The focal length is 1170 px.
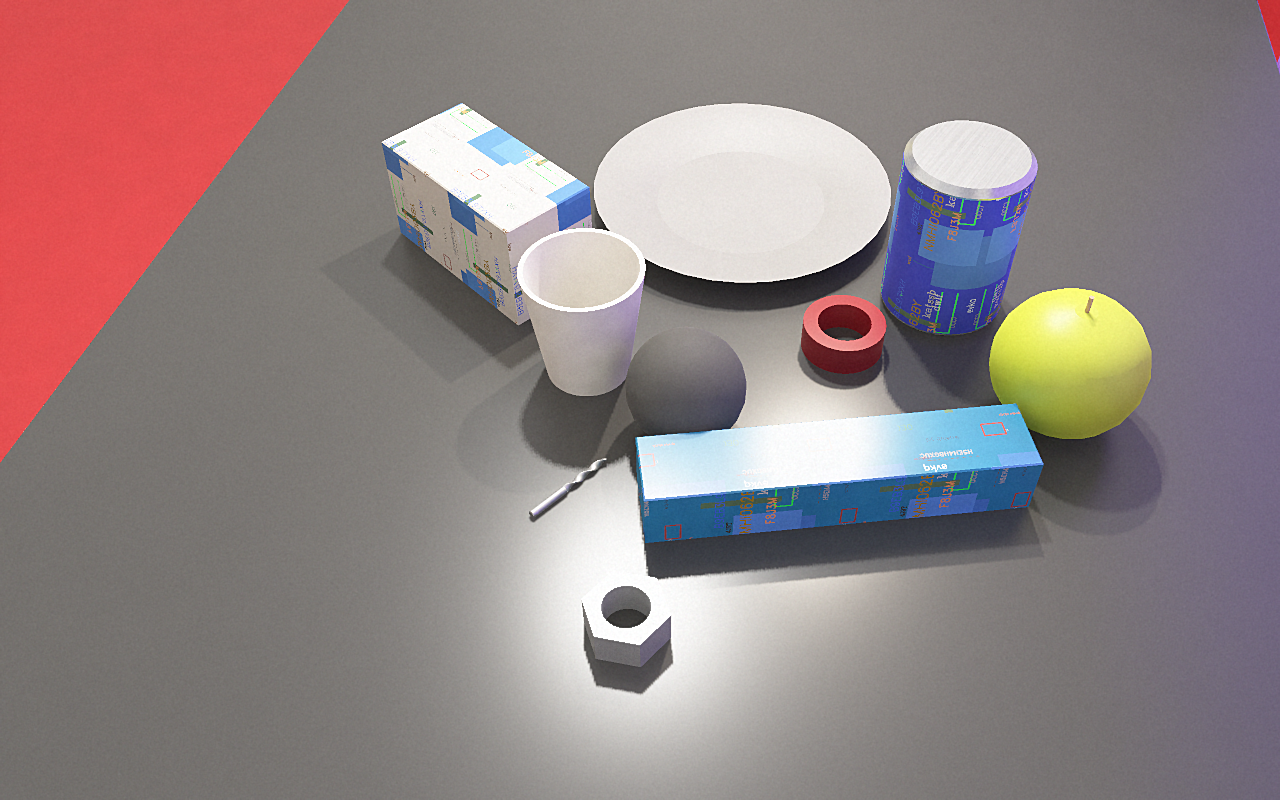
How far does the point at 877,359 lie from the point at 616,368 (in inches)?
6.22

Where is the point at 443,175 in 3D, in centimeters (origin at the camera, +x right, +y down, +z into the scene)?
(-12.0, -13.7, 71.4)

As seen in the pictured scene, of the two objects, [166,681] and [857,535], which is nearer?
[166,681]

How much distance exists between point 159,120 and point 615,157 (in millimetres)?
1693

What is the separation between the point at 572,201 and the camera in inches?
27.57

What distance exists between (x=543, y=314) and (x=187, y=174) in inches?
66.28

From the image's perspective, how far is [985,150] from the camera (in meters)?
0.66

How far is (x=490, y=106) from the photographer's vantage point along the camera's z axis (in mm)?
900

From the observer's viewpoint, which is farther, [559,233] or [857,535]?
[559,233]

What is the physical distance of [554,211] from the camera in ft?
2.28

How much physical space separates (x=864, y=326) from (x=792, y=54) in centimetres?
33.0

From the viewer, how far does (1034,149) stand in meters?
0.85

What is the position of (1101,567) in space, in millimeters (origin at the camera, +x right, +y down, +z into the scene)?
(235, 85, 596)

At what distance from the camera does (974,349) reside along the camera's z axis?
27.80 inches

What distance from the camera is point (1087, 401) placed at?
0.61 metres

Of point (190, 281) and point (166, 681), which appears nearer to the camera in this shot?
point (166, 681)

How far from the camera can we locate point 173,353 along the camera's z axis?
0.72 metres
